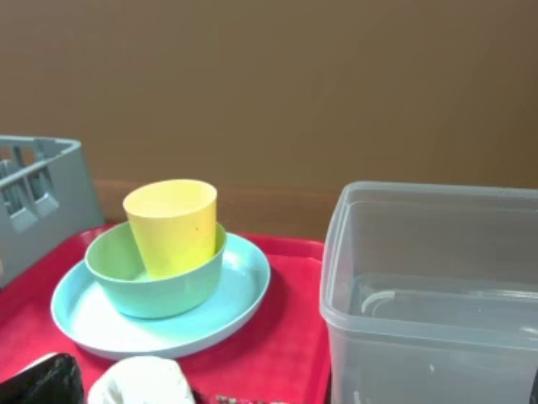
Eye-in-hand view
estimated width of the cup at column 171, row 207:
7.0 cm
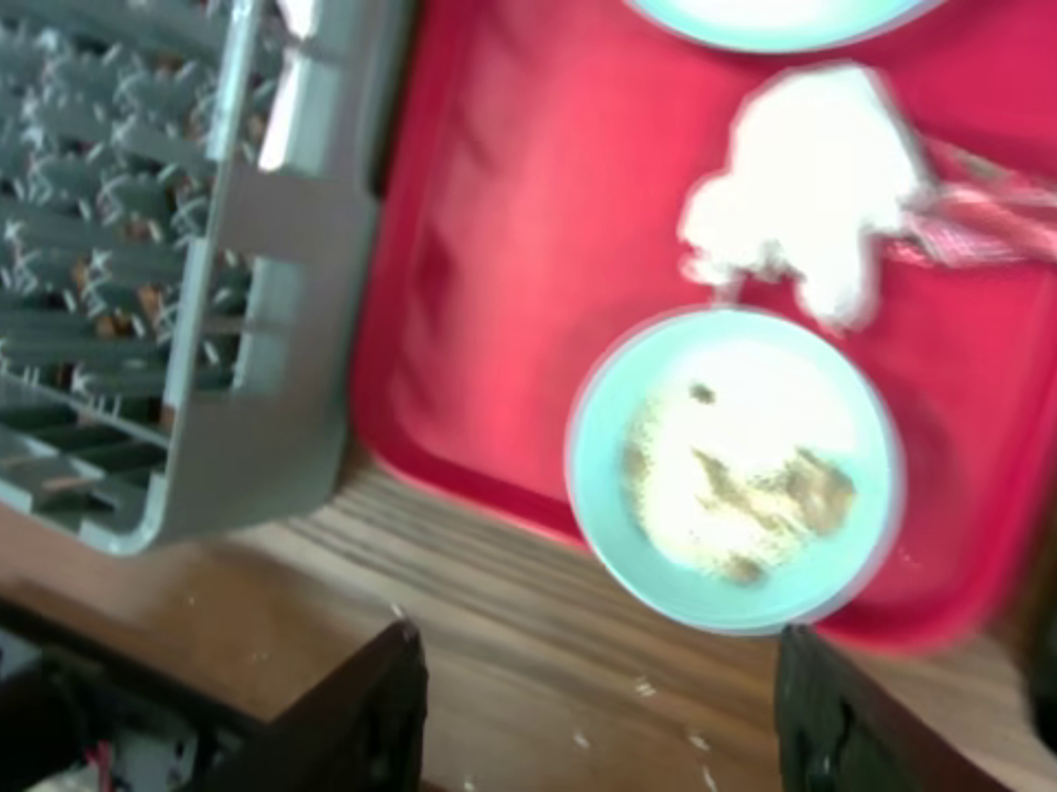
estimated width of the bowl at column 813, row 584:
14.1 cm
